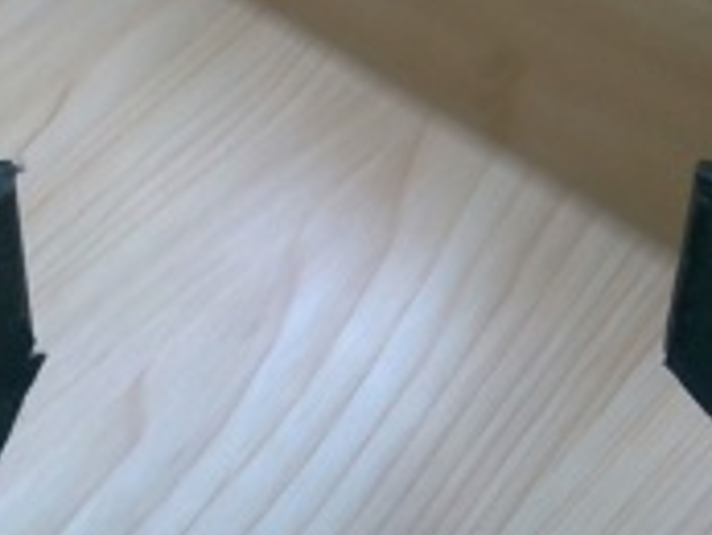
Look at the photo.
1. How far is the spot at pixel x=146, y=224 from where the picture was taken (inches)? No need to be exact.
9in
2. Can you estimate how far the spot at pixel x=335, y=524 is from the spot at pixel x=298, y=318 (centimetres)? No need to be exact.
5cm
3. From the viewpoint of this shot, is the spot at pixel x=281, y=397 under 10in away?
yes
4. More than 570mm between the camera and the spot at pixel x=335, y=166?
no
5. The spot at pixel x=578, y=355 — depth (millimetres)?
203mm
